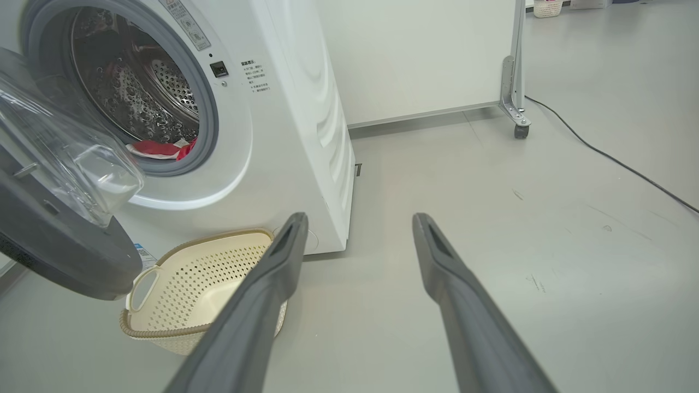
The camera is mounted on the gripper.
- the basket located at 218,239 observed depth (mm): 584
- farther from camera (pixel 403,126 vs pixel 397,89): pixel 403,126
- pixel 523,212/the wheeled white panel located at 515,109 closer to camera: pixel 523,212
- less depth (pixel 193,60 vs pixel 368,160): pixel 193,60
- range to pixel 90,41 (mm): 481
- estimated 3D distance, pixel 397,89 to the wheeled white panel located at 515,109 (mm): 390
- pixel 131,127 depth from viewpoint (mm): 564
